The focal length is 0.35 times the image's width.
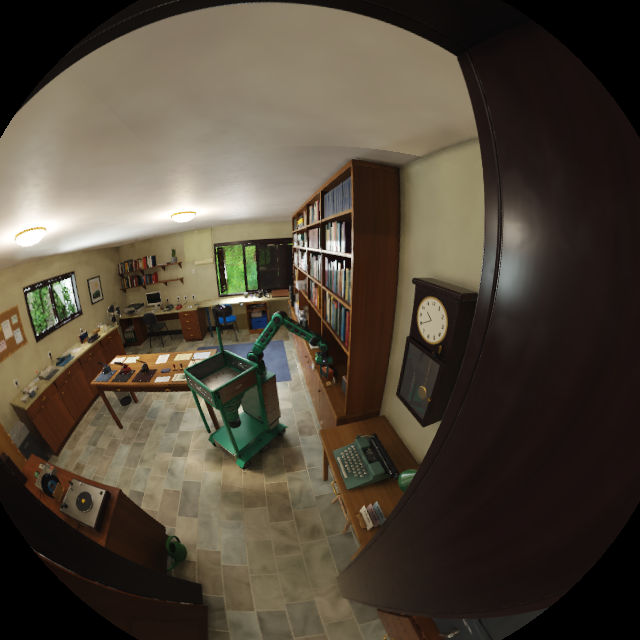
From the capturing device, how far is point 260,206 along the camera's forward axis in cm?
239.3

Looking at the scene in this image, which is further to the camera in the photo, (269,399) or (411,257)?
(269,399)

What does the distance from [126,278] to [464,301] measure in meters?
6.009

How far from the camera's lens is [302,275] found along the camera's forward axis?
10.827 ft

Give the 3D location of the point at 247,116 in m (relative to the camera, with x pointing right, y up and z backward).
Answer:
(-0.244, 0.685, -0.494)

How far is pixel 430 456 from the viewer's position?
0.144 meters

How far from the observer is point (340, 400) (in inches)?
66.77

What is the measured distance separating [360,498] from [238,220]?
165.53 inches

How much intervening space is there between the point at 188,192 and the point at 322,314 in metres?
1.541

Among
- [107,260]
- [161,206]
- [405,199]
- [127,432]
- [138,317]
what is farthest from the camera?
[138,317]

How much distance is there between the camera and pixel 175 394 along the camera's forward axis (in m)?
2.638

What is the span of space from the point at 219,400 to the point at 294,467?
1028 millimetres

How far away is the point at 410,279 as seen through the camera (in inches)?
44.74

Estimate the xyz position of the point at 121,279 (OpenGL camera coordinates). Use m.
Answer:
(-4.681, 0.955, -3.687)

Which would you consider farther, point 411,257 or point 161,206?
point 161,206

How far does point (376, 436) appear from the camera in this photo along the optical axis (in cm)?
122.3

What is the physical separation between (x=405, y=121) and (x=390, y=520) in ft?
3.401

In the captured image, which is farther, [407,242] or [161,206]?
[161,206]

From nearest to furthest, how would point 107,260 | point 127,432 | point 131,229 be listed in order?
1. point 127,432
2. point 131,229
3. point 107,260

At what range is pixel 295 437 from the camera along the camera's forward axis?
2.134 metres

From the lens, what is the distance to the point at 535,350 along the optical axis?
67 mm

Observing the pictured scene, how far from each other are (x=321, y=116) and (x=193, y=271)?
15.471ft

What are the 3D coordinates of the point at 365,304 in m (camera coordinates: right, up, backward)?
(0.262, 0.089, -1.258)
